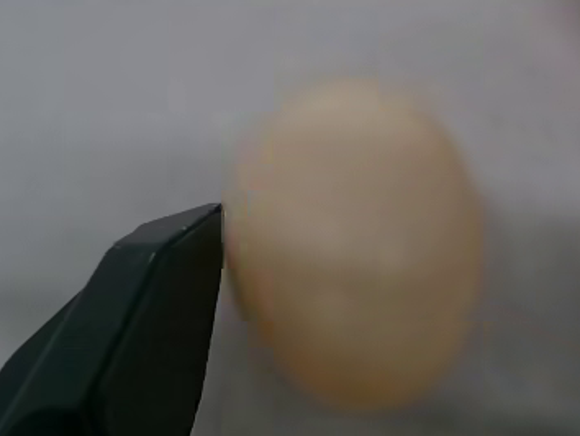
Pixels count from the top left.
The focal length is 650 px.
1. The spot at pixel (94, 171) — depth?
11.9 cm
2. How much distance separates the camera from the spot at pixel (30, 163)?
12.0 cm
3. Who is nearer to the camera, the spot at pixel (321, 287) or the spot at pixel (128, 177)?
the spot at pixel (321, 287)
